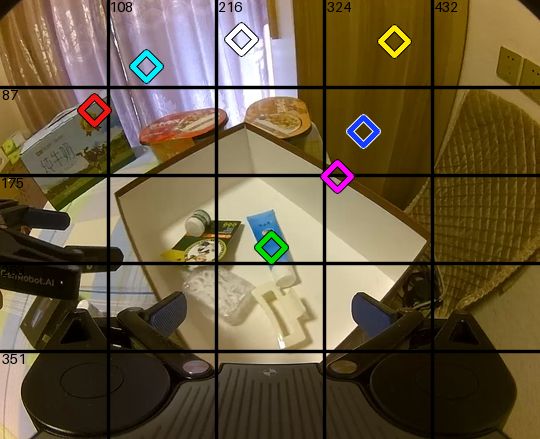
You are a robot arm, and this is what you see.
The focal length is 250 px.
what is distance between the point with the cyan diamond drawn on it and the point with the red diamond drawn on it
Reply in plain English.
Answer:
Roughly 90.5 cm in a straight line.
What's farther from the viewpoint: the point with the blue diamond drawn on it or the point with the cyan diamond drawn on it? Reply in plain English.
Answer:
I'd go with the point with the cyan diamond drawn on it.
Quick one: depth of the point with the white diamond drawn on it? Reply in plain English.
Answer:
Around 98.2 cm.
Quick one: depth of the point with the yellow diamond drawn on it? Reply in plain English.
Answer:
Around 43.1 cm.
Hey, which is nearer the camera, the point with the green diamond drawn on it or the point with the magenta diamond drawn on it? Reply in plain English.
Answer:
That would be the point with the magenta diamond drawn on it.
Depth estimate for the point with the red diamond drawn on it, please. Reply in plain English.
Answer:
Depth: 42.9 cm.
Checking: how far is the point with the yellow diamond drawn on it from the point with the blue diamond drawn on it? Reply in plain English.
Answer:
My estimate is 28.9 cm.
